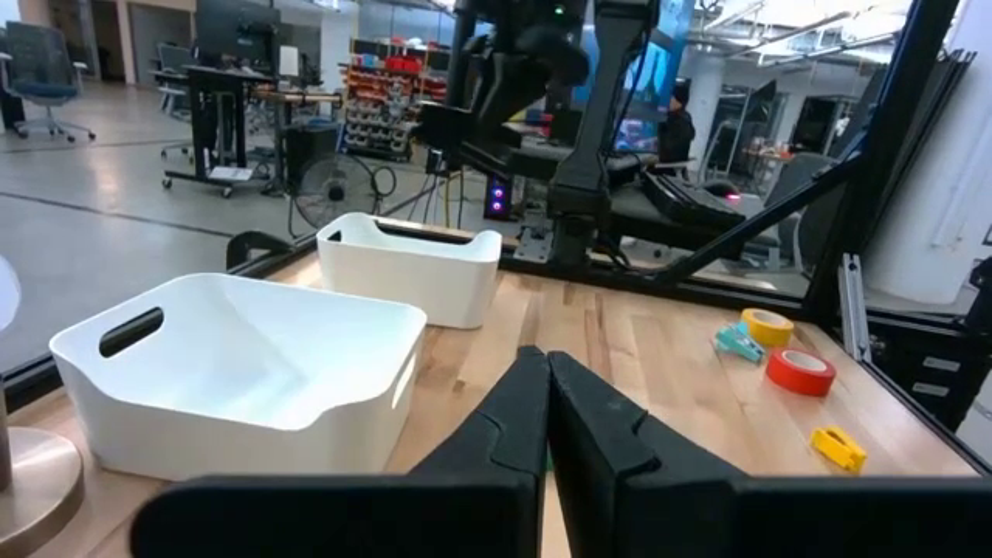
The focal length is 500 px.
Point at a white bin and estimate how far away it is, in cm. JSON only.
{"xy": [436, 276], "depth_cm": 51.3}
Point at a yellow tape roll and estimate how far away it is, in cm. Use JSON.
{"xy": [769, 327], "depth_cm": 59.8}
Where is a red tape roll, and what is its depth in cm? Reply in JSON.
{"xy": [797, 371], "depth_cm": 50.6}
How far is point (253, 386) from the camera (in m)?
0.390
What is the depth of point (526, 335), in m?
0.548
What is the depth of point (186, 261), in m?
2.371
